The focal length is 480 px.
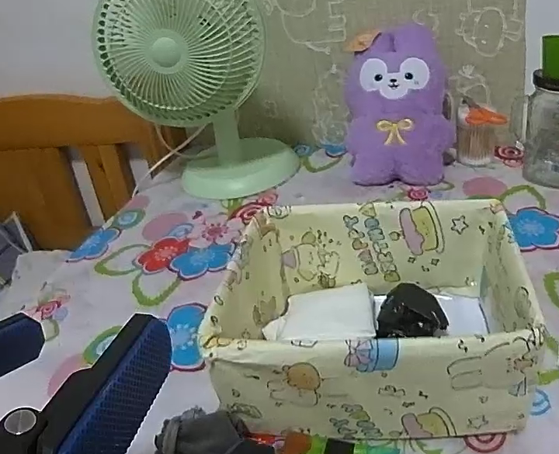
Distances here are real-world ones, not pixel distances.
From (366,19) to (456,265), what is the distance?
42.4 cm

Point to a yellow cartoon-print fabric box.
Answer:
(368, 382)

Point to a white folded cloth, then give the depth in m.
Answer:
(330,313), 0.342 m

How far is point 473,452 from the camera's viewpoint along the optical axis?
0.886 ft

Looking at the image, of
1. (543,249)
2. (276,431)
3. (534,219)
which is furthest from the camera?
(534,219)

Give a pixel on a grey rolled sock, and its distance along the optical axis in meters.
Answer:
[197,437], 0.282 meters

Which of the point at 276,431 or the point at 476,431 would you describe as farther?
the point at 276,431

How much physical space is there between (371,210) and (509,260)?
0.119 m

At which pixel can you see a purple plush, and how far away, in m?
[397, 107], 0.571 m

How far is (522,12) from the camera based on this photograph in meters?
0.554

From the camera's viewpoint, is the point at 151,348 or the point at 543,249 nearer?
the point at 151,348

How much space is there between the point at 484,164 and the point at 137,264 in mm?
469

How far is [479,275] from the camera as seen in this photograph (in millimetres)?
369

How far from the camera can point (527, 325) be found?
24.2 centimetres

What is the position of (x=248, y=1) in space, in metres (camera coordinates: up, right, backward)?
(0.245, -0.042, -0.484)

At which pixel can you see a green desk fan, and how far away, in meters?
(182, 57), 0.505 meters

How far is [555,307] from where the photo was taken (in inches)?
14.23

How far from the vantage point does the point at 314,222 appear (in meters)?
0.383

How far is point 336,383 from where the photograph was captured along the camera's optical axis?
25.8 cm

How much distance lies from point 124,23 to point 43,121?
1.599ft

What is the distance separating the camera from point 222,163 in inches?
26.94

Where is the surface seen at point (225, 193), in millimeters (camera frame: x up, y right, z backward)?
(44, -73, -644)
